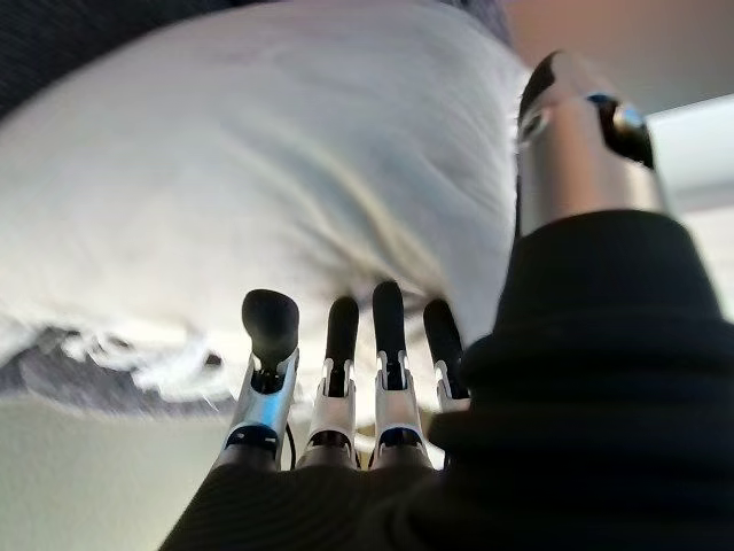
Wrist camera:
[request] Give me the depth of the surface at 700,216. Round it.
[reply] 0.90 m.
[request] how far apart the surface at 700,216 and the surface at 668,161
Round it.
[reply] 0.30 m.
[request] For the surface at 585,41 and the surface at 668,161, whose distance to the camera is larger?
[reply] The surface at 668,161.
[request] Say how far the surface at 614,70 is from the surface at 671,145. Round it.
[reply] 0.21 m.
